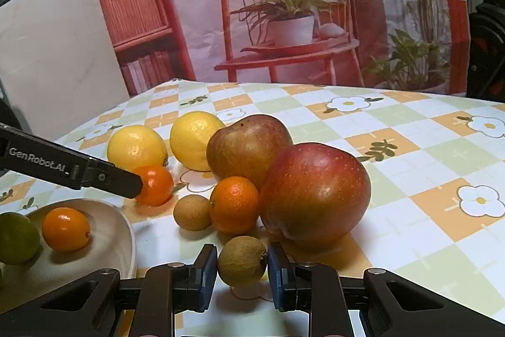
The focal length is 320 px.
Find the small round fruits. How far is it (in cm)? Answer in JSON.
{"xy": [242, 261], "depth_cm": 14.0}
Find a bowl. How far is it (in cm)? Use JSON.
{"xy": [116, 231], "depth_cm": 21.7}
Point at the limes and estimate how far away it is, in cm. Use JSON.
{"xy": [14, 238], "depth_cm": 20.1}
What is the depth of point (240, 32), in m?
0.85
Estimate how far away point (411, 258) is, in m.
0.16
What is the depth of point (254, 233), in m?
0.21
